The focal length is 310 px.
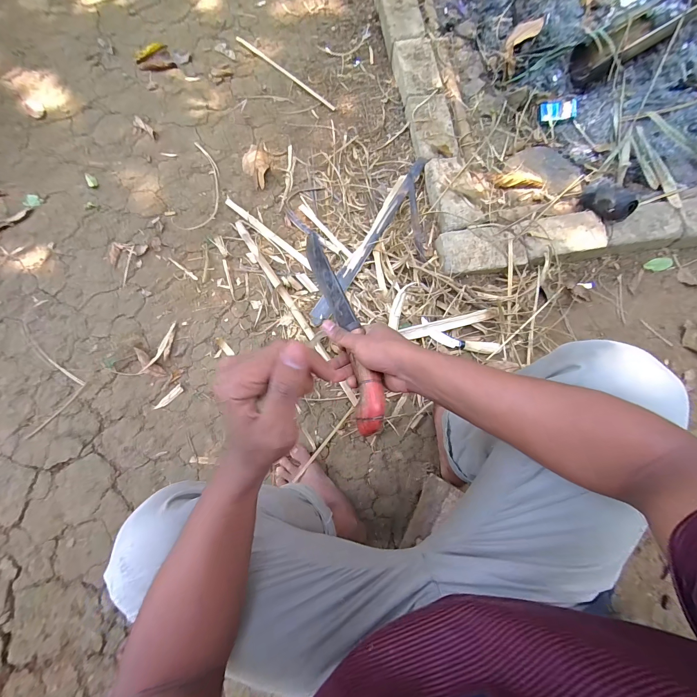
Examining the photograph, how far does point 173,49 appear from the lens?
1.063 m

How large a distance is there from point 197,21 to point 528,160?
1229mm

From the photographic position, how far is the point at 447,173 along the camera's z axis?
81.3 cm

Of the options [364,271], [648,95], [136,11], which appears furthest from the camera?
[136,11]

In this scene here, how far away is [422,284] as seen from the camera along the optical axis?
764 millimetres

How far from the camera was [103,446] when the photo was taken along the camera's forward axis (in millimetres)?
720

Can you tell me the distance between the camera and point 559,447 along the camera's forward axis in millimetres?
273

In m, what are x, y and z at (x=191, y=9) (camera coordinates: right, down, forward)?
(-0.557, -1.205, 1.105)

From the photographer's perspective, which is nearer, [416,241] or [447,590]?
[447,590]

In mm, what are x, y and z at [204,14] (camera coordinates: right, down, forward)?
(-508, -1179, 1097)

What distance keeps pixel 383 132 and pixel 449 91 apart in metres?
0.225

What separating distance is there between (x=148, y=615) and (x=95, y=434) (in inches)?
25.20

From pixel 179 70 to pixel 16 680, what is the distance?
1.662 m

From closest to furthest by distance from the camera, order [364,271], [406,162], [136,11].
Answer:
[364,271]
[406,162]
[136,11]

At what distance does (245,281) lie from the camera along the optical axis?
0.812 m

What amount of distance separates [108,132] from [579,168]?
142.5 centimetres

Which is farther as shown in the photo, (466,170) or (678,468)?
(466,170)

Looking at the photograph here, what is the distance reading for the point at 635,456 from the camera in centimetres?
24.3

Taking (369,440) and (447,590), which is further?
(369,440)

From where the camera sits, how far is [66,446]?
0.726m

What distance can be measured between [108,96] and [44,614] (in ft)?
4.683

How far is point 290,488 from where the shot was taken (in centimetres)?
53.0

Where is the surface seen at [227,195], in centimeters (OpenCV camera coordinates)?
(-34.5, -43.6, 88.7)
